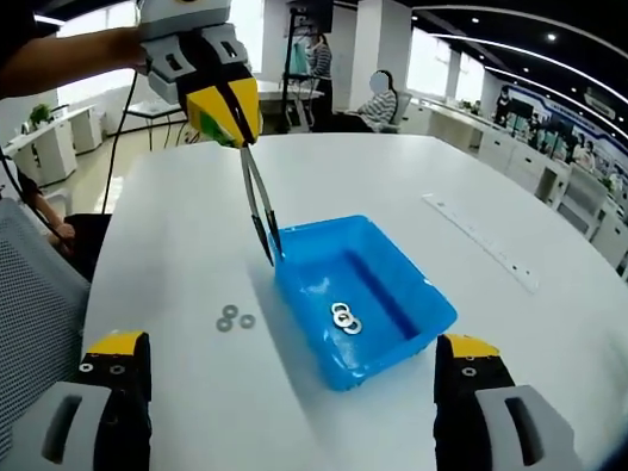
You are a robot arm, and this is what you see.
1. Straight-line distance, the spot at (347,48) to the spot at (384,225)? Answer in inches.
184 inches
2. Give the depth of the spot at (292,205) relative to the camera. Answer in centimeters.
40 centimeters
